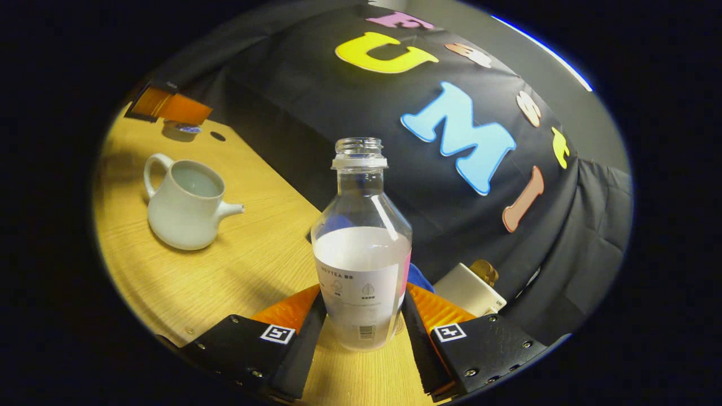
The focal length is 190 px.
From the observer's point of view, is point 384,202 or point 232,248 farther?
point 232,248

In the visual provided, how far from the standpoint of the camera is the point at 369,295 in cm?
9.1

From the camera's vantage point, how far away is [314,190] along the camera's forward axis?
0.484 meters

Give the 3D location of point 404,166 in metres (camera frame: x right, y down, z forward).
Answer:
(0.115, -0.128, 0.467)

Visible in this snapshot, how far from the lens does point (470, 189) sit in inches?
18.94

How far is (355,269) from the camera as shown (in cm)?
8.7

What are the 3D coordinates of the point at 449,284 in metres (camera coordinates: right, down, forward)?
(0.247, 0.245, 0.415)

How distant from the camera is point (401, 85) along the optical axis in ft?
1.387

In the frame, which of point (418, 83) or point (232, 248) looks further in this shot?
point (418, 83)

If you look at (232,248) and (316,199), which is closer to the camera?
(232,248)

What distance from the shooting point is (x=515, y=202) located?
497mm

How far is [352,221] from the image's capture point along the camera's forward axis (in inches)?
3.72

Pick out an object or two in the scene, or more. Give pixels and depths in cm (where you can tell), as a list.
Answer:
- table [237, 265]: 15.8 cm
- teapot [183, 206]
- lid [180, 127]

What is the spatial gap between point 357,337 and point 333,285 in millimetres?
66

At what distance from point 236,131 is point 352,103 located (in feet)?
1.302

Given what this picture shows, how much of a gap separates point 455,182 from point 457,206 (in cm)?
8.0

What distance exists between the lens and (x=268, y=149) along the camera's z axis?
0.463 meters

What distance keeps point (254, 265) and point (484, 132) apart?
0.724 meters
